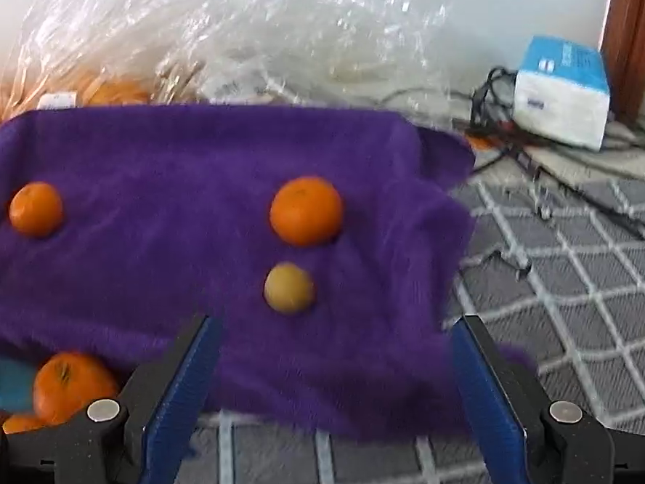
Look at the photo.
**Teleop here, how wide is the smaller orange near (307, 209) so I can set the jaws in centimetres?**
approximately 4.2 cm

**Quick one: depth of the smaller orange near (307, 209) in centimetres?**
approximately 24.7 cm

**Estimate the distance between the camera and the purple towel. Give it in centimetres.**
approximately 26.6 cm

